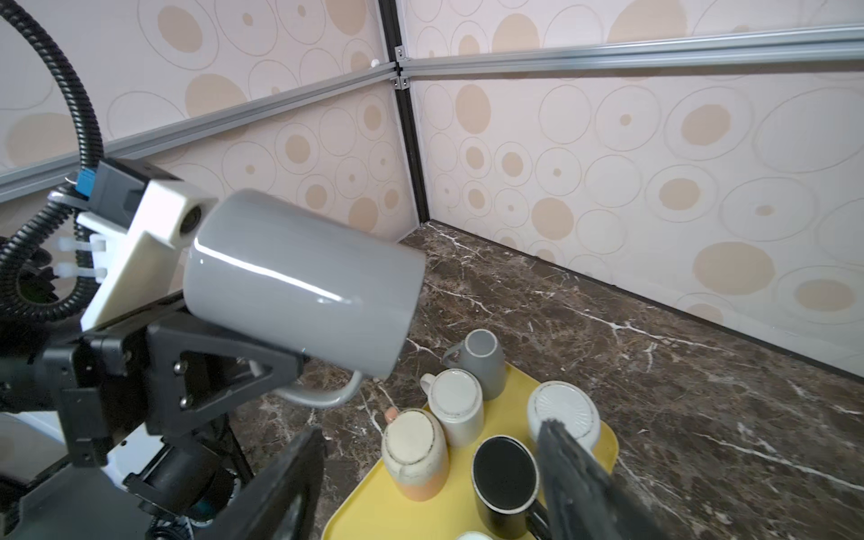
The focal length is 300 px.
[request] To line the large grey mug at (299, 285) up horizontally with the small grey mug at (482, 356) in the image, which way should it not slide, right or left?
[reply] Left
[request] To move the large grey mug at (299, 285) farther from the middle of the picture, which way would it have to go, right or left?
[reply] Left
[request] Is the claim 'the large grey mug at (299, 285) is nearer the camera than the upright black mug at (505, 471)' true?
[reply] Yes
